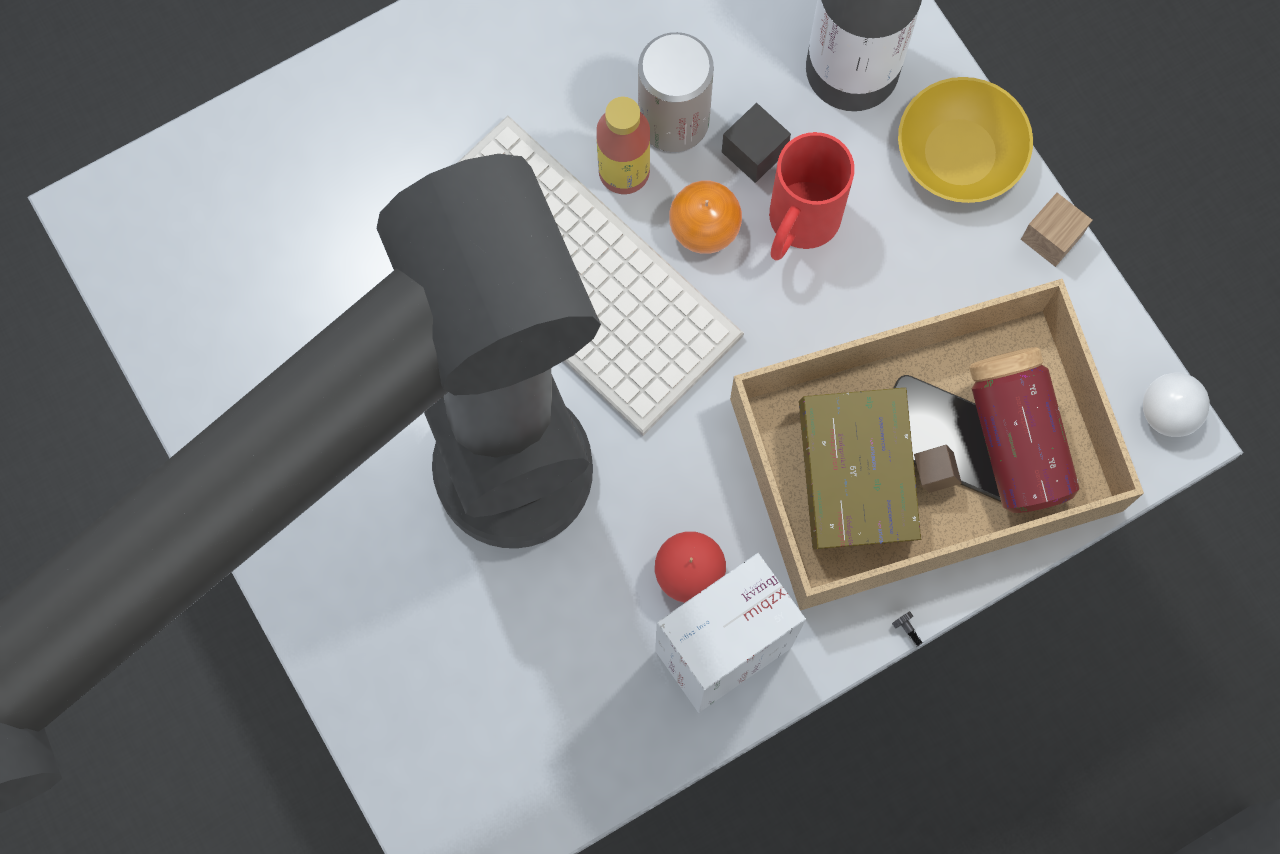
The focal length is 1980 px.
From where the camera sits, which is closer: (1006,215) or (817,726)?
(1006,215)

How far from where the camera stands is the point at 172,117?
2.503m

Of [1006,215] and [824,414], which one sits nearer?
[824,414]

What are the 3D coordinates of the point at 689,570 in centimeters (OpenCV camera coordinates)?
(4.2, 12.2, 167.3)

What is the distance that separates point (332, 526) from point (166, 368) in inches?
8.35

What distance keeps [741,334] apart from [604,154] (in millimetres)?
201

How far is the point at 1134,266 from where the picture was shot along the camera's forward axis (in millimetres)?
2452

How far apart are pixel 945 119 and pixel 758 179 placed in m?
0.183

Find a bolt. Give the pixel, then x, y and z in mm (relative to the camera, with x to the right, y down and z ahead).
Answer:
[908, 627], at (232, 173, 1704)

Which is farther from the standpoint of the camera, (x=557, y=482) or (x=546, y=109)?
(x=546, y=109)

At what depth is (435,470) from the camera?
1718 mm

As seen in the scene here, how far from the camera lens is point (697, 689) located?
5.192 feet

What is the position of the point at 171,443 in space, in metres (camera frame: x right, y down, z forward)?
(-0.417, 0.015, 1.759)

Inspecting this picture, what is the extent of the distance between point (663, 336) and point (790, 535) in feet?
0.745

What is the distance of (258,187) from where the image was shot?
1.819 meters

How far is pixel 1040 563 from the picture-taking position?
5.680 ft

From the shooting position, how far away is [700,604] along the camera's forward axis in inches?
61.25

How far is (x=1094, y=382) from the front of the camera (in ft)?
5.566

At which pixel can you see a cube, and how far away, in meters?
(937,468), 1.705 meters
